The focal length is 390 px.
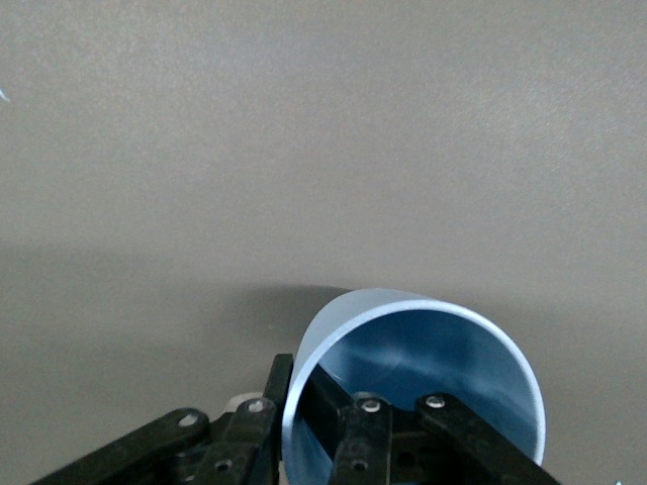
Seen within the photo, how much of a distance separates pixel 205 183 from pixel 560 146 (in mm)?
189

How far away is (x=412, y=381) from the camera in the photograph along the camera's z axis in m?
0.193

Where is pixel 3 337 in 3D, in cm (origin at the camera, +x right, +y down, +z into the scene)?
(-17.2, 4.8, 20.7)

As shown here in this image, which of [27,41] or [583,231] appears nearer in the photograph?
[27,41]

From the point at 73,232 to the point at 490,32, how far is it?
23.8 centimetres

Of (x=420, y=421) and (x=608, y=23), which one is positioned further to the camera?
(x=608, y=23)

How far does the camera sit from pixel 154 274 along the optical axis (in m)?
0.206

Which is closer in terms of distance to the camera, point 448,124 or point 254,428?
point 254,428

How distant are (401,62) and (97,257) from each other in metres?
0.186

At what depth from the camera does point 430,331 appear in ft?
0.608

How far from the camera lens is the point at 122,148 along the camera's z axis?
0.196m

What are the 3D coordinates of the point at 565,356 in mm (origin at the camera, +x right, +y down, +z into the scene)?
(139, 64, 227)

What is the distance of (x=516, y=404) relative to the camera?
0.139 meters

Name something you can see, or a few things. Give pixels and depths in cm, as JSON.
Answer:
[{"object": "cup", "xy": [409, 389], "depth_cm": 19.3}]

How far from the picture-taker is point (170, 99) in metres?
0.194

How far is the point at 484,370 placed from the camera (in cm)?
15.3

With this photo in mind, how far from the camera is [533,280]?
21.9 cm

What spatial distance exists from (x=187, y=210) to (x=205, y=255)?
0.082 feet
